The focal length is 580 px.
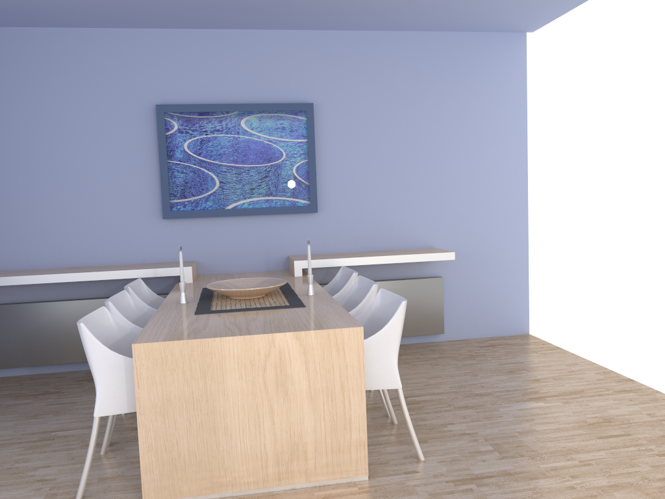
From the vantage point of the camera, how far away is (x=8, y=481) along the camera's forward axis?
9.11 feet

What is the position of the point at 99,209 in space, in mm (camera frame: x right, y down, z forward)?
(-1860, -318, 4588)

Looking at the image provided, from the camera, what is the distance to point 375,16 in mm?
4465

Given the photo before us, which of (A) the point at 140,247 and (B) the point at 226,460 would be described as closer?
(B) the point at 226,460

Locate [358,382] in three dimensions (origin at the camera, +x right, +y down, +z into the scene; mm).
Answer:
(119, 603, 2615)

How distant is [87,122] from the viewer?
14.8 ft

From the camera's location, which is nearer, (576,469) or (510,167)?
(576,469)

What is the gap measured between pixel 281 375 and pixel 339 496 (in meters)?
0.58

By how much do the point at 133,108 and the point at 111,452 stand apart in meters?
2.70

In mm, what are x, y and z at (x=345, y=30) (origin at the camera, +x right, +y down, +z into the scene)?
(111, -1822, 4802)

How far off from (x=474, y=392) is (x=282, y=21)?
311cm

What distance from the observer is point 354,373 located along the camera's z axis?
2.61m

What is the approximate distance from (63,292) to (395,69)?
129 inches

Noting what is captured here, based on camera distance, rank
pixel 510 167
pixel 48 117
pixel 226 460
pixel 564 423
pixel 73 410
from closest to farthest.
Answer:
pixel 226 460 → pixel 564 423 → pixel 73 410 → pixel 48 117 → pixel 510 167

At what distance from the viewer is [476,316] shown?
5194mm

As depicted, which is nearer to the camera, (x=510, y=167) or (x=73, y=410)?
(x=73, y=410)

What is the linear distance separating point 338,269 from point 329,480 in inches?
97.8

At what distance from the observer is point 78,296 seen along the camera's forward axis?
15.1ft

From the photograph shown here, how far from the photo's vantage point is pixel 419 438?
310 centimetres

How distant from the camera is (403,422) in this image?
131 inches

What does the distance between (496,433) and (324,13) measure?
3.17 metres

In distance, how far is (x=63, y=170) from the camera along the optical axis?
178 inches

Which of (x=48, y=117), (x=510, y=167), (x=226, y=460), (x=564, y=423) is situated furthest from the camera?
(x=510, y=167)
